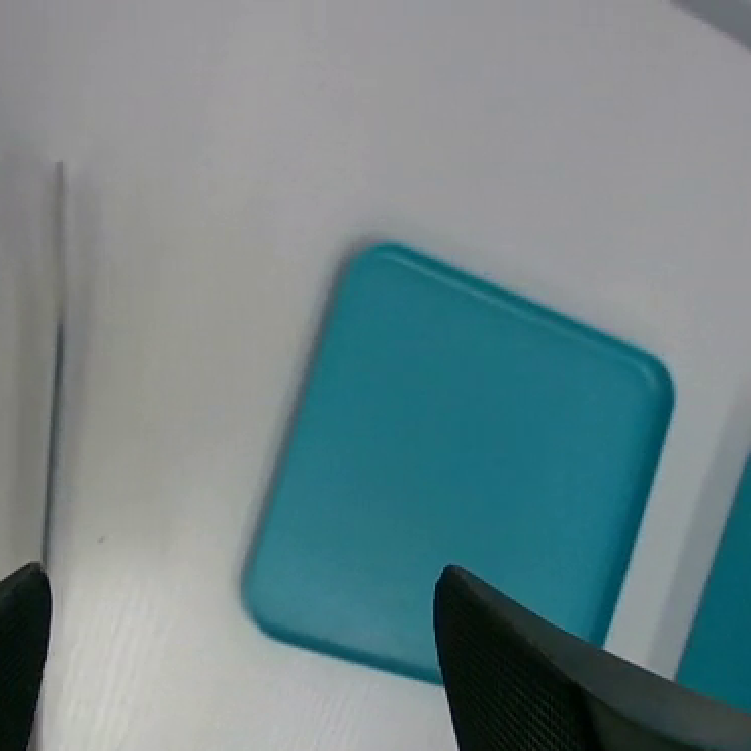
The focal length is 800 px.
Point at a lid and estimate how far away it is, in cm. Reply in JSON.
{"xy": [480, 434], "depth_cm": 38.0}
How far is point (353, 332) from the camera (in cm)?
35.9
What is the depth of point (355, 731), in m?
0.37
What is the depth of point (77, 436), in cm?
33.3
